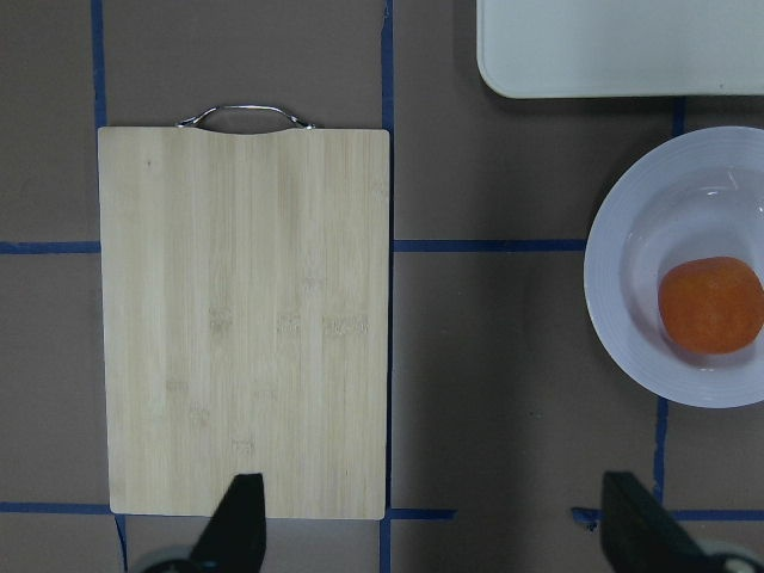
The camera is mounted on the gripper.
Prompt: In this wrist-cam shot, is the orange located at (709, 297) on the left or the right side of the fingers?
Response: right

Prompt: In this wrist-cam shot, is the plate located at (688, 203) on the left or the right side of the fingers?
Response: right

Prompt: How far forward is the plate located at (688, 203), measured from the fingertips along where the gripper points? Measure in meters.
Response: 0.307 meters

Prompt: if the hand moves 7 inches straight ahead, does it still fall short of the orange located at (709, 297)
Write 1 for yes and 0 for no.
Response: 1

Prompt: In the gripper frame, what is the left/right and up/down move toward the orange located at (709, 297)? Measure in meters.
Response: right 0.226 meters / up 0.022 meters

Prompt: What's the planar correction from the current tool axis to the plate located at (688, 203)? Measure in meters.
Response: right 0.233 meters / up 0.093 meters

